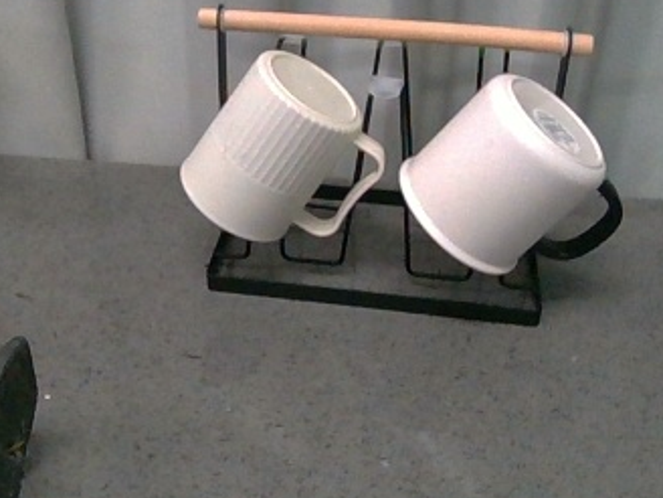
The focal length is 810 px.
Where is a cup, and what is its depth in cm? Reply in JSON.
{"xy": [286, 126], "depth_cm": 47.1}
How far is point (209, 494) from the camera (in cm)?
41.6
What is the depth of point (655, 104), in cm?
64.6
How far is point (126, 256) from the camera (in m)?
0.596
